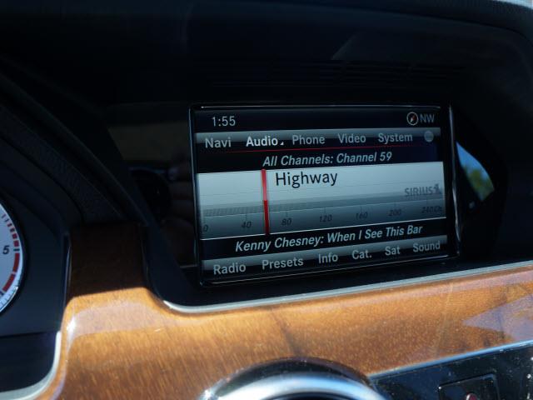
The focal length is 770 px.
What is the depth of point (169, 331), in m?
0.359
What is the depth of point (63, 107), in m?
0.396
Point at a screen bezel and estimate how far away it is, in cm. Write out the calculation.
Position in the image: (449, 196)
Opposite edges: (194, 201), (454, 188)
Size in the image = sqrt((454 - 194)^2 + (201 - 188)^2) = 260 px
Actual size ≈ 15.9 cm
Distance = focal length * actual size / size in the image = 770 * 15.9 / 260 = 47.1 cm
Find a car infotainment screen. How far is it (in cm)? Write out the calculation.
Position in the image: (321, 188)
Opposite edges: (196, 196), (450, 181)
Size in the image = sqrt((450 - 196)^2 + (196 - 181)^2) = 254 px
Actual size ≈ 14.4 cm
Distance = focal length * actual size / size in the image = 770 * 14.4 / 254 = 43.7 cm
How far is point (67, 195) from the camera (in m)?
0.388
